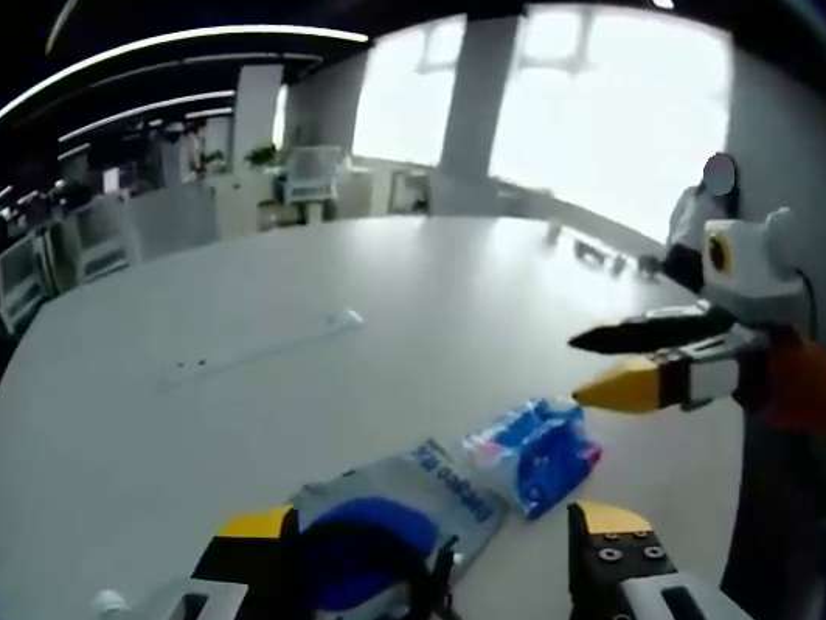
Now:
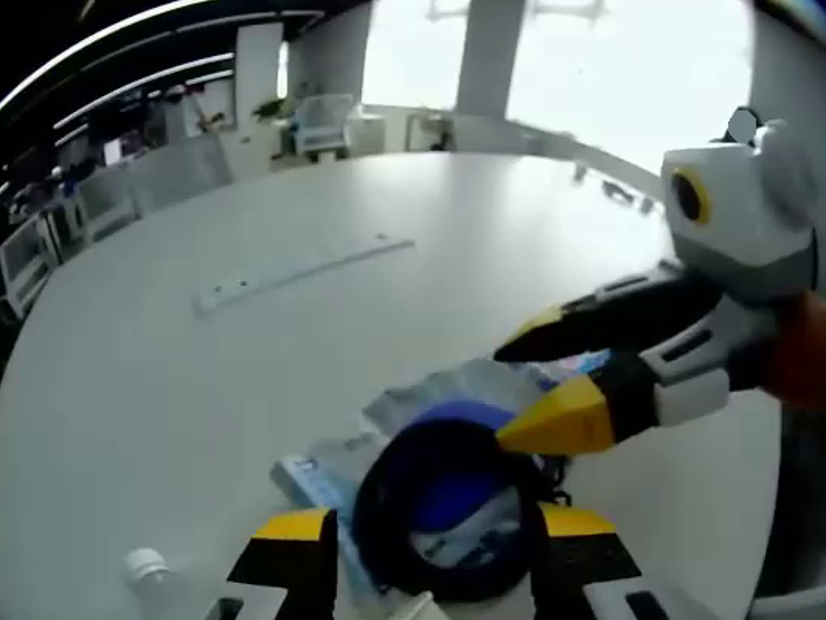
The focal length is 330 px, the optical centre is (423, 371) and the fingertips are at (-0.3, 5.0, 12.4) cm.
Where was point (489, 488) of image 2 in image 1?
[385, 579]
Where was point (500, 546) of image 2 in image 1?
out of view
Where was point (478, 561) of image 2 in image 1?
out of view
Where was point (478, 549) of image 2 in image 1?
out of view
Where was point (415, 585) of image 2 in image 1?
out of view
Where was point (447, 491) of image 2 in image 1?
[347, 578]
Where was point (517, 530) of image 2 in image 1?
[407, 614]
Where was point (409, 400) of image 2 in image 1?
[321, 495]
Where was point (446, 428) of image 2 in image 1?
[347, 526]
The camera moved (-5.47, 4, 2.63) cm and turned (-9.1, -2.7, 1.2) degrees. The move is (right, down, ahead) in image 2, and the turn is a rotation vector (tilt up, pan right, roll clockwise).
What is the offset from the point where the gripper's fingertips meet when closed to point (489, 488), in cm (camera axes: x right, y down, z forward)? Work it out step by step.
In image 1: (385, 579)
Lens distortion: too large to triangulate
Depth by eye: about 19.1 cm
Right of the camera: about 4.1 cm
Down from the camera: about 7.2 cm
Offset = (right, down, depth) - fingertips = (4.1, 7.2, 19.1) - (-0.3, 5.0, 12.4) = (4.4, 2.2, 6.7) cm
Between the fingers? no
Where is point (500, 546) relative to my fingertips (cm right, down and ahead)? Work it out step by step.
In image 1: out of view, so can't triangulate
Depth by eye: about 17.0 cm
Right of the camera: about 4.5 cm
Down from the camera: about 10.2 cm
Offset = (right, down, depth) - fingertips = (4.5, 10.2, 17.0) - (-0.3, 5.0, 12.4) = (4.8, 5.2, 4.6) cm
Between the fingers? no
